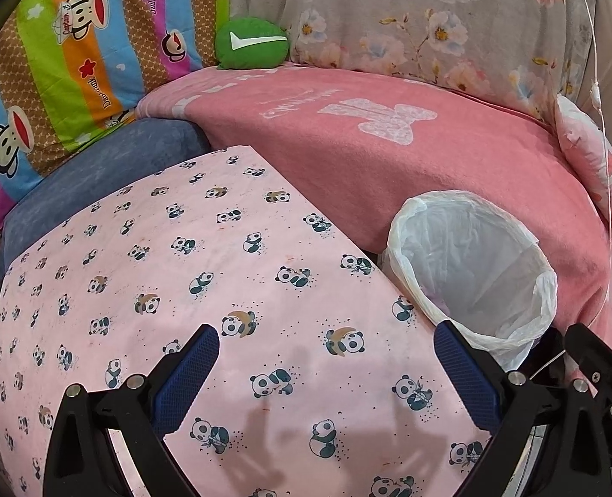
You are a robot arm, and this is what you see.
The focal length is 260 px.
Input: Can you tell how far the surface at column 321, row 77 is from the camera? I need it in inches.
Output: 29.9 inches.
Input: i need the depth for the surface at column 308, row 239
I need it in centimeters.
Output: 30.8 centimeters.
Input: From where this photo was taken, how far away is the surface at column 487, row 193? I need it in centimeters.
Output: 32.3 centimeters.
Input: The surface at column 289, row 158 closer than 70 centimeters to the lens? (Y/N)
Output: Y.
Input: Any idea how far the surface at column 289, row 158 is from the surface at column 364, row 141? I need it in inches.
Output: 6.5 inches.
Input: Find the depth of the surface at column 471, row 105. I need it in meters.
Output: 0.614 meters.
